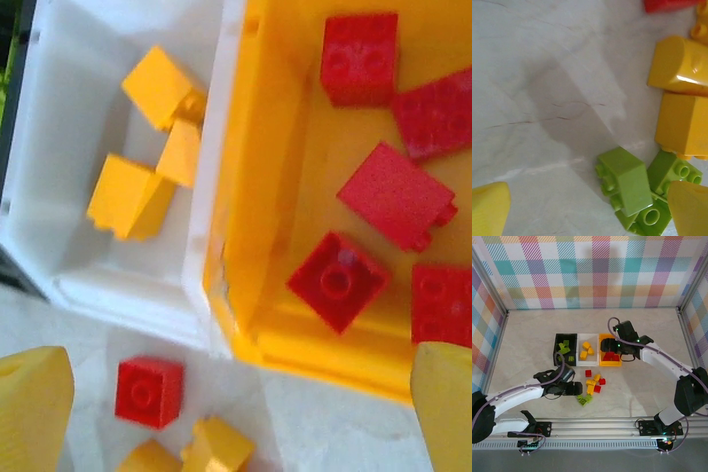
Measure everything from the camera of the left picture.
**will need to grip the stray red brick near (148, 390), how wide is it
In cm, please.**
3.7 cm

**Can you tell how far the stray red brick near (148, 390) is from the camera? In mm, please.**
248 mm

